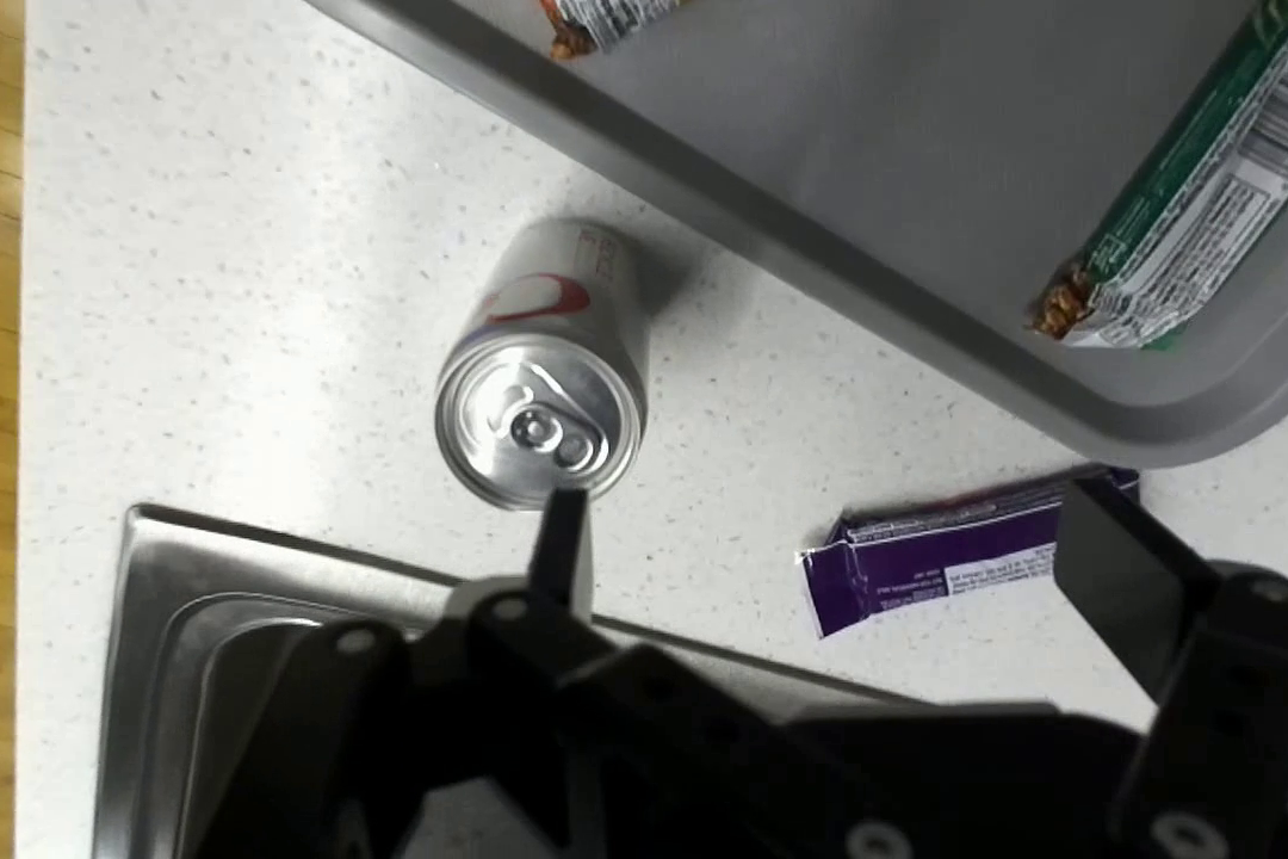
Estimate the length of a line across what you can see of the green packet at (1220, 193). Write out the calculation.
True size ≈ 4.4 cm
Edge pixels: (1158, 144), (1265, 229)
Size in pixels = sqrt((1265 - 1158)^2 + (229 - 144)^2) = 137 px
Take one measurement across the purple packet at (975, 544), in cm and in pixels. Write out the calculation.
True size ≈ 3.7 cm
Edge pixels: (963, 498), (987, 586)
Size in pixels = sqrt((987 - 963)^2 + (586 - 498)^2) = 91 px
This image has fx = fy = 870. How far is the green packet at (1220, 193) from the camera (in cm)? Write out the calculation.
Depth = focal length * true size / size in pixels = 870 * 4.4 / 137 = 27.9 cm
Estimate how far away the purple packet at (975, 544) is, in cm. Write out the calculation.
Depth = focal length * true size / size in pixels = 870 * 3.7 / 91 = 35.4 cm
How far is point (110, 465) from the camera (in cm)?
35.1
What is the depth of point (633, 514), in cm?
36.5
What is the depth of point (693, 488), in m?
0.359
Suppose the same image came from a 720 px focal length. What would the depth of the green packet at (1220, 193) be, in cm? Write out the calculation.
Depth = focal length * true size / size in pixels = 720 * 4.4 / 137 = 23.1 cm
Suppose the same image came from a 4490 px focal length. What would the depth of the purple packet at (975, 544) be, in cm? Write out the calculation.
Depth = focal length * true size / size in pixels = 4490 * 3.7 / 91 = 182.6 cm
